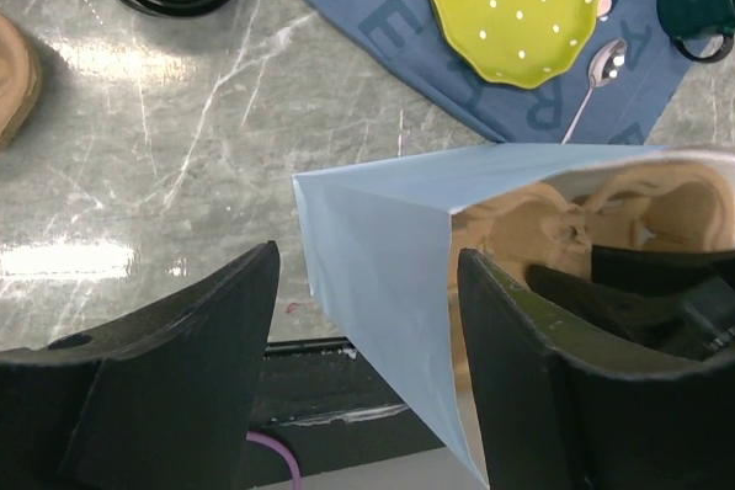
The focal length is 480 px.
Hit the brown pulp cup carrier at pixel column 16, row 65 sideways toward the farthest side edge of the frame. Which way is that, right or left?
right
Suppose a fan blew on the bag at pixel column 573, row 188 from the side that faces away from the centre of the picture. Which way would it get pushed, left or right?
left
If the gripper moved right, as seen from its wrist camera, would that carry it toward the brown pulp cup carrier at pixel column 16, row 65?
no
